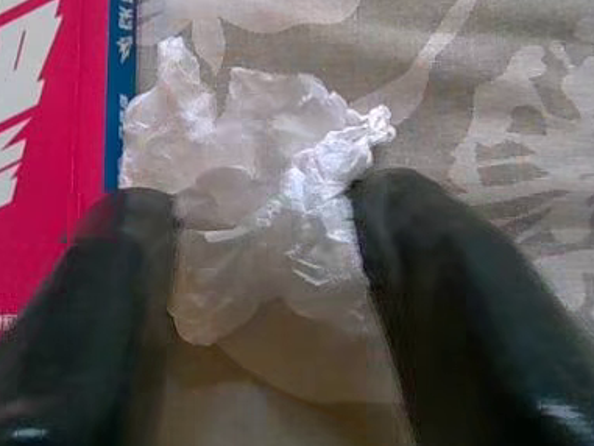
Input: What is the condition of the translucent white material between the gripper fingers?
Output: The material is crumpled.
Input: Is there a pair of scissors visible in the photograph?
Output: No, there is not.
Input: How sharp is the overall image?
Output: The image is somewhat soft and grainy, with limited fine detail.
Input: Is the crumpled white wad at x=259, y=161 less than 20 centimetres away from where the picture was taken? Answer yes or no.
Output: yes
